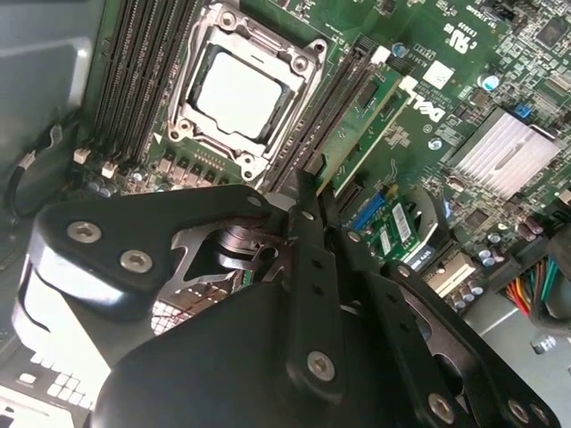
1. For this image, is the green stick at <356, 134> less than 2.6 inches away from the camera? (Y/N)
N.
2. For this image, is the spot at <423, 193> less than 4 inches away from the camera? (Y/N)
N.
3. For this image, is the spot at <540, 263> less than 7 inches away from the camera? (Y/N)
N.
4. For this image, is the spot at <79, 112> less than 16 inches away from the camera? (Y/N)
Y.
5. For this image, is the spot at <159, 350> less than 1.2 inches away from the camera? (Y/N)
N.
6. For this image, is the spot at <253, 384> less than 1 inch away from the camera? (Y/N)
N.
